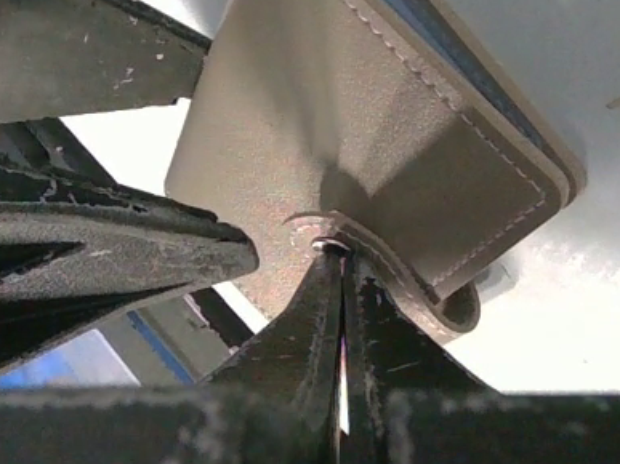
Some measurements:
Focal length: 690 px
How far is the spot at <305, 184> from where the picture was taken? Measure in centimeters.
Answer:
14.5 cm.
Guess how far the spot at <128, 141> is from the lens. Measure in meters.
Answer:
0.250 m.
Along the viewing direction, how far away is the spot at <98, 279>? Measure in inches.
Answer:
5.3 in.
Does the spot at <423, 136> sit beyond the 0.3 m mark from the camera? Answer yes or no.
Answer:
No.
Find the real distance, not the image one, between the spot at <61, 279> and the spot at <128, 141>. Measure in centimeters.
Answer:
12.7 cm.
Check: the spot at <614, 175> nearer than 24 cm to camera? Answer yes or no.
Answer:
Yes.
